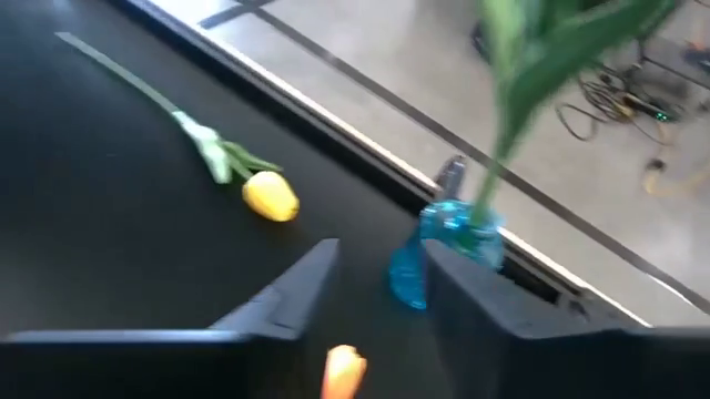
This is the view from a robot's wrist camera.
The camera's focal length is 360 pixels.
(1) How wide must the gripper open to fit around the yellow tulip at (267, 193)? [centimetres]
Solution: 5.0cm wide.
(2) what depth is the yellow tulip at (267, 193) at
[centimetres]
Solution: The camera is 30.9cm from the yellow tulip at (267, 193).
